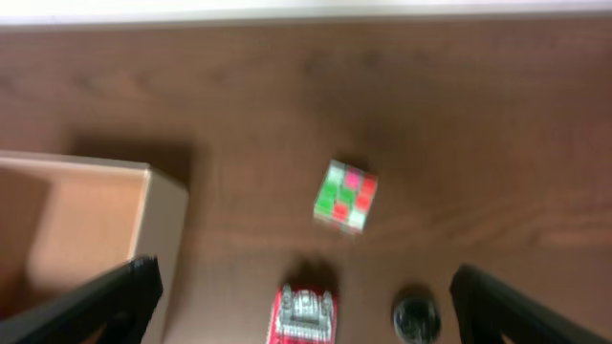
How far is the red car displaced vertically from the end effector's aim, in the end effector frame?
Down 7.2 inches.
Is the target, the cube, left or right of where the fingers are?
Right.
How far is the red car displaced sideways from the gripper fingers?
Right 0.1 inches.
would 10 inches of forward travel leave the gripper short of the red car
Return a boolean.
False
